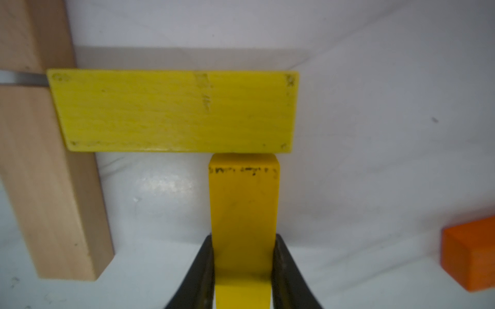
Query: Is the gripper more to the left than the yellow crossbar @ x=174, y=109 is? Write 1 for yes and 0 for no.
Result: 0
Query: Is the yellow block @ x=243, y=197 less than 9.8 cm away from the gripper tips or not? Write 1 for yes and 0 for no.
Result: 1
